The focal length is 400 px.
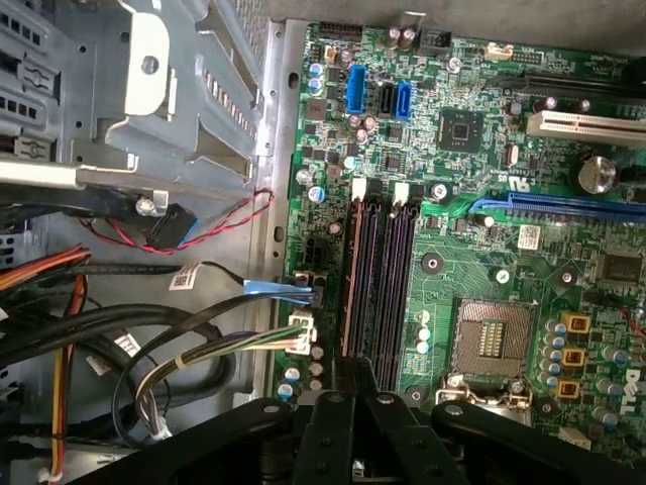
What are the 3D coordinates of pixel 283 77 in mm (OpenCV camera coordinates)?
(-22, -93, 219)

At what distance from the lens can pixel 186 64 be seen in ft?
0.319

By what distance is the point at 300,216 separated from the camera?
21.5 centimetres

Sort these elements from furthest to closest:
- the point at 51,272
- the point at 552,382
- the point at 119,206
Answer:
the point at 552,382 > the point at 51,272 > the point at 119,206

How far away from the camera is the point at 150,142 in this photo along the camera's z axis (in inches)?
3.38

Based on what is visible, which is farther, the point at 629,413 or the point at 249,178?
the point at 629,413

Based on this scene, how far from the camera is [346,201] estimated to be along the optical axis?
214 mm

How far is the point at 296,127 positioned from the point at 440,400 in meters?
0.168

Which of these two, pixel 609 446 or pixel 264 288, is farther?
pixel 609 446

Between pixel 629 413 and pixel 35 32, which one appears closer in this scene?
pixel 35 32

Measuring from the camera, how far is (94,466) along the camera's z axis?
180 mm

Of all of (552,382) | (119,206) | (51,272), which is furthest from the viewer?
(552,382)

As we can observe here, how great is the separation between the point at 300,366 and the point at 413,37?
0.181 meters

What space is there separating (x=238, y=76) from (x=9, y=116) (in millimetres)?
120

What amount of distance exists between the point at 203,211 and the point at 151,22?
0.161 metres

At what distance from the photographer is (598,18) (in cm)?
18.3

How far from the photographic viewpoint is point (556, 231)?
21.8 cm

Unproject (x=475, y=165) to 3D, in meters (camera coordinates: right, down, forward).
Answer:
(0.082, -0.044, 0.213)

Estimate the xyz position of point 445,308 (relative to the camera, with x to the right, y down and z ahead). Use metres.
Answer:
(0.067, 0.034, 0.220)

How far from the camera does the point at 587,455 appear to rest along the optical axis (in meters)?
0.083

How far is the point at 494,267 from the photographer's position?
0.717 feet

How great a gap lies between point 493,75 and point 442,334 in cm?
14.2

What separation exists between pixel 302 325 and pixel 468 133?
0.436 feet
